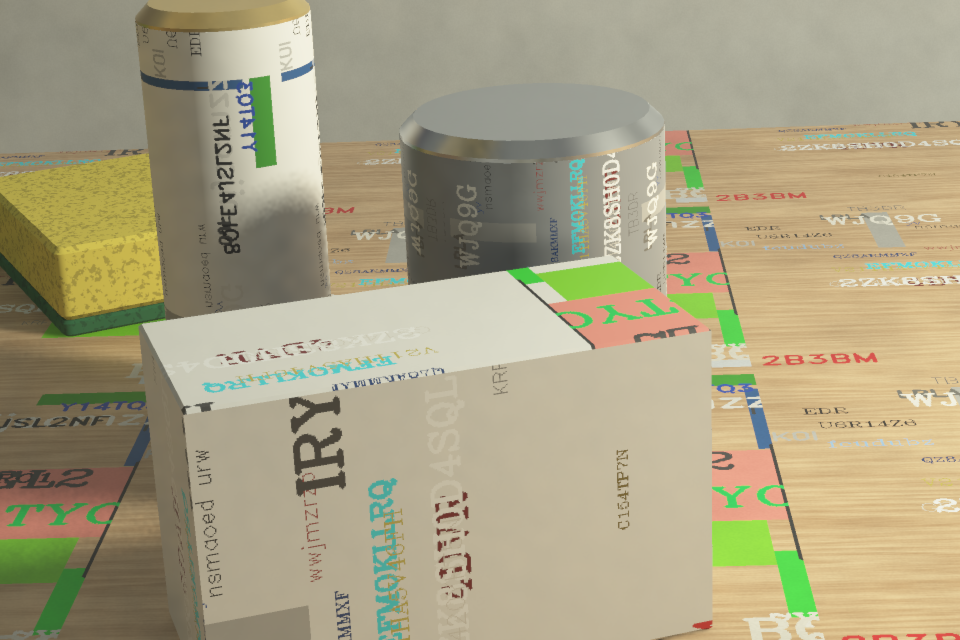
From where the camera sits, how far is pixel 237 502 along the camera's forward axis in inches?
17.56

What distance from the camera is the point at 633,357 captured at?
46.7 centimetres

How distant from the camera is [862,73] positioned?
115.3 centimetres

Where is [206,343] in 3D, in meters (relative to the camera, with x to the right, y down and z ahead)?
(-0.065, 0.006, 0.475)

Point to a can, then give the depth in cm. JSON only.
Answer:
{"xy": [233, 153], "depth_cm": 59.5}

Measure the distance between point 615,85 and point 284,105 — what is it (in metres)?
0.584

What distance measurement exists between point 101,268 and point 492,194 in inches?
9.35

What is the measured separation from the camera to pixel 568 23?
1.149 m

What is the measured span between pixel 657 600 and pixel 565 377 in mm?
66

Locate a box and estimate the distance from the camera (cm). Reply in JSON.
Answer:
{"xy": [438, 462], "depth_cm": 45.9}

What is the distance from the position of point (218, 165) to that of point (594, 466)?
0.182 metres

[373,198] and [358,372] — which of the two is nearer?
[358,372]

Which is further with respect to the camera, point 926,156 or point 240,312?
point 926,156

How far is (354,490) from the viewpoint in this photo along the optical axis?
1.491 feet

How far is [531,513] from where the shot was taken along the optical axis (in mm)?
471

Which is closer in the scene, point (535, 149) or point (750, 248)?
point (535, 149)

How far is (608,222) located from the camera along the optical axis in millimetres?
534

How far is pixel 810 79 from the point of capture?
1156 mm

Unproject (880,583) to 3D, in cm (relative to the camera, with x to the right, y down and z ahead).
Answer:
(10.4, 6.8, 51.7)
